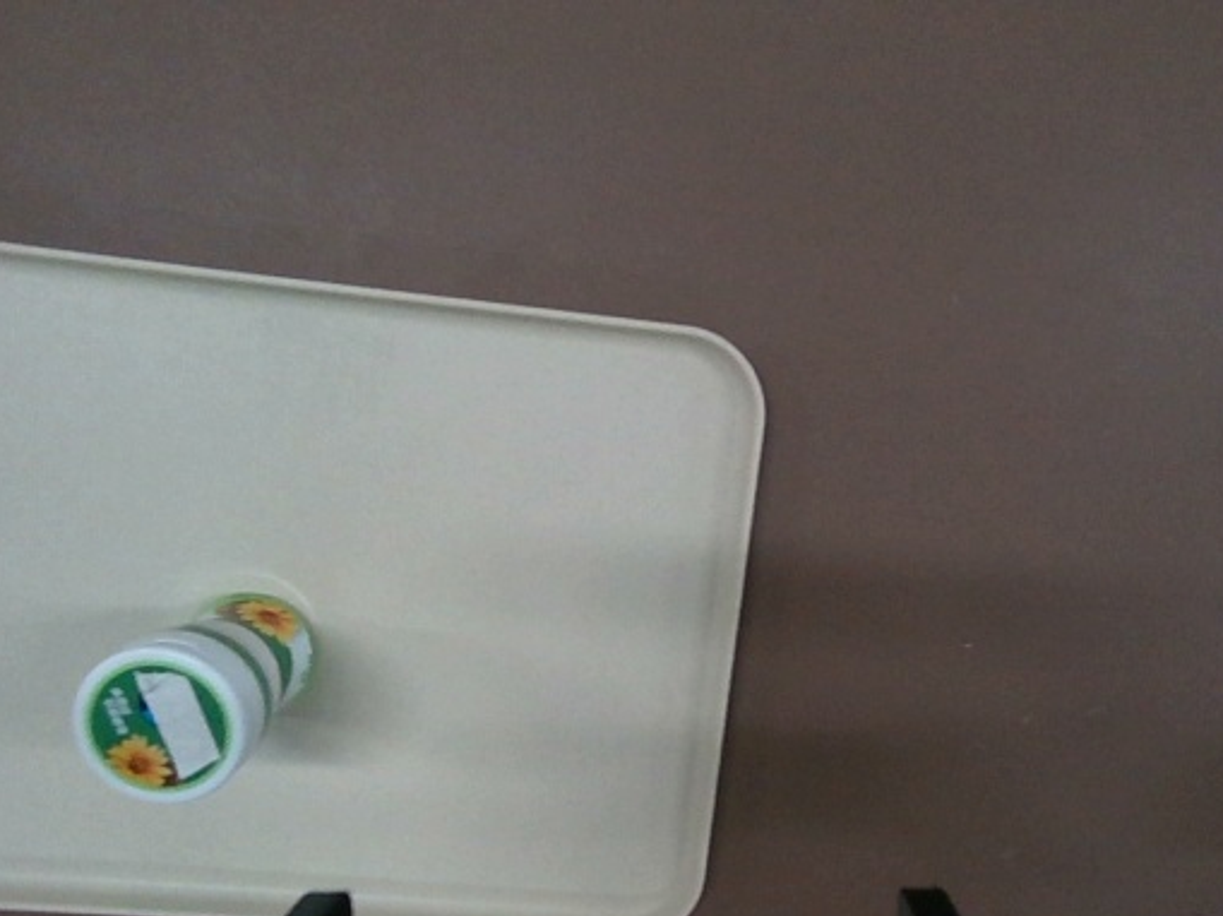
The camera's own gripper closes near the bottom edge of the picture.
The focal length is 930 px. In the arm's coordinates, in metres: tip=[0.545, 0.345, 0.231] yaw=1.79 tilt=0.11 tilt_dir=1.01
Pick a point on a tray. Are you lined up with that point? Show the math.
Tray: at (498, 494)
Spot straight below the gripper: (623, 591)
Error right in the image: about -0.049 m
Error up in the image: about 0.043 m
Image right, in the arm's axes = (cos(yaw), sin(yaw)) = (cos(1.79), sin(1.79)) = (-0.217, 0.976)
Image up, in the arm's axes = (-sin(yaw), cos(yaw)) = (-0.976, -0.217)
Move = error right * image right + error up * image up = -0.049 * (-0.217, 0.976) + 0.043 * (-0.976, -0.217) = (-0.031, -0.057) m
New position = tip + move = (0.545, 0.345) + (-0.031, -0.057) = (0.514, 0.288) m
Length of the move = sqrt((-0.031)^2 + (-0.057)^2) = 0.065 m
Lined up (within 0.02 m)? 0.065 >= 0.02, so no
